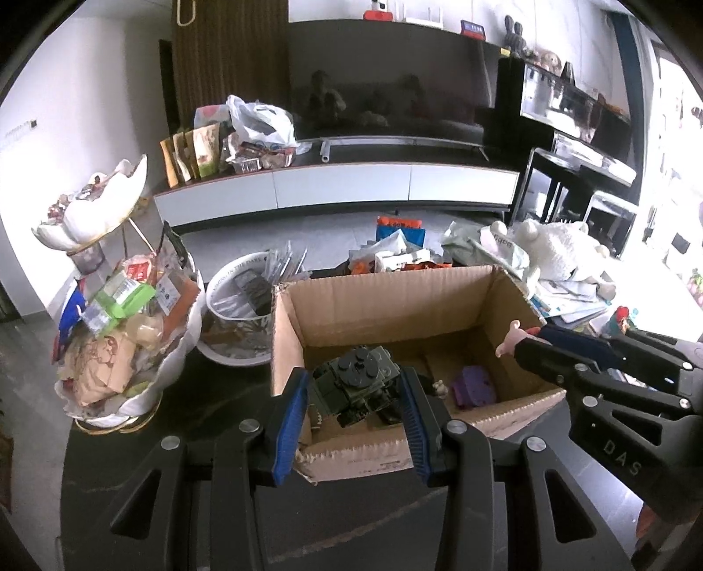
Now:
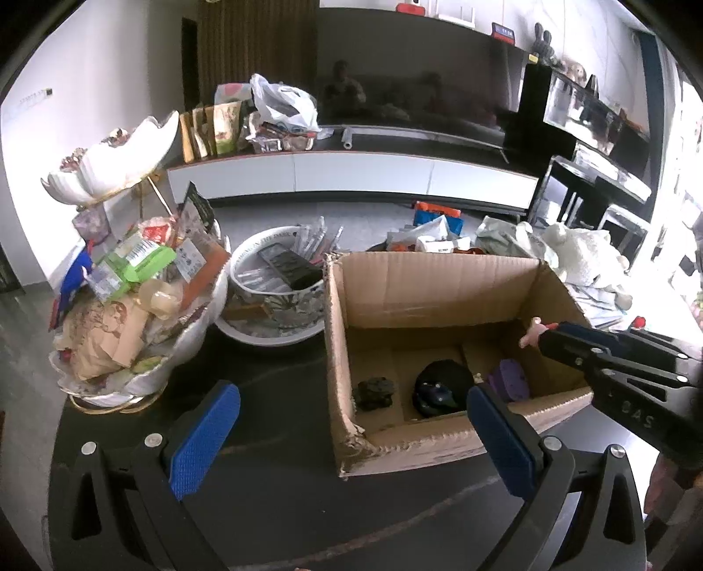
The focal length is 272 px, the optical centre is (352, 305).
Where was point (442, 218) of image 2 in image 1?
[398, 231]
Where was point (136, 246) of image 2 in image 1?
[121, 285]
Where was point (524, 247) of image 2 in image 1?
[490, 251]
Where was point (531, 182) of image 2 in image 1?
[512, 177]
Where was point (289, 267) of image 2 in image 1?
[258, 292]
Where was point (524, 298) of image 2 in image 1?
[479, 307]
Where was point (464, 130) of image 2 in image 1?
[442, 131]
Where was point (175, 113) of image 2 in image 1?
[143, 158]
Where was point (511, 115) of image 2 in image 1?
[488, 111]
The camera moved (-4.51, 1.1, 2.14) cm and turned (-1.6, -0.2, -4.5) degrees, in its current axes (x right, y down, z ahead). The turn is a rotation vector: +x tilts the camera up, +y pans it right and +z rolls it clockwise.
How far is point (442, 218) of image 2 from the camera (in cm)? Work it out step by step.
In image 1: (398, 231)
Lens distortion: too large to triangulate
Estimated depth ≈ 32.0 cm
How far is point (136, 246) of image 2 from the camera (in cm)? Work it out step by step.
In image 1: (121, 285)
Lens distortion: too large to triangulate
Estimated depth ≈ 21.9 cm
